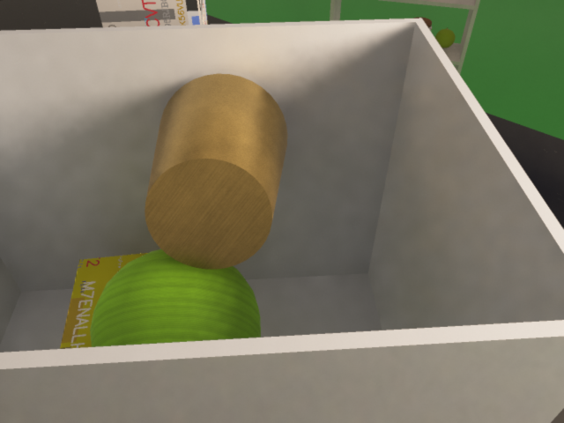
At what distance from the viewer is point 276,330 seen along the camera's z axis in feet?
1.230

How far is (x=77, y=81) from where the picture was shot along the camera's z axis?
0.908 ft

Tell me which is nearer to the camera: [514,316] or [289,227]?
[514,316]

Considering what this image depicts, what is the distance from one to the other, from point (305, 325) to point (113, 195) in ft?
0.569

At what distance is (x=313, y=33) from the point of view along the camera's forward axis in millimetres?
266

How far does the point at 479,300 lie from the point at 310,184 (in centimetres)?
16.3

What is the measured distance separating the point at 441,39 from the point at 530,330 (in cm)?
200.8

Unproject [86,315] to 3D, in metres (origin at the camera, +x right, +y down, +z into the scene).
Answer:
(-0.119, 0.064, 0.295)

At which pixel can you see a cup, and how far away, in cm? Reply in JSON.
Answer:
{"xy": [216, 172], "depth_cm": 19.8}

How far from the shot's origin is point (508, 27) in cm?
264.1

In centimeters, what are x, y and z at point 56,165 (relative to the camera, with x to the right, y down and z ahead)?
(-14.7, -3.0, 31.6)

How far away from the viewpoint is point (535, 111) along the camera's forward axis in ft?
6.683

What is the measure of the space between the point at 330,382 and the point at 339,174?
218 millimetres

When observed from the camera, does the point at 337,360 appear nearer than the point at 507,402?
Yes

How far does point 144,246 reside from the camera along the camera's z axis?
1.229 feet

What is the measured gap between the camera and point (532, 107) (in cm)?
205.7

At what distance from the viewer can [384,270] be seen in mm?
358

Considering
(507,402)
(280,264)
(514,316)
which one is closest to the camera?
(507,402)
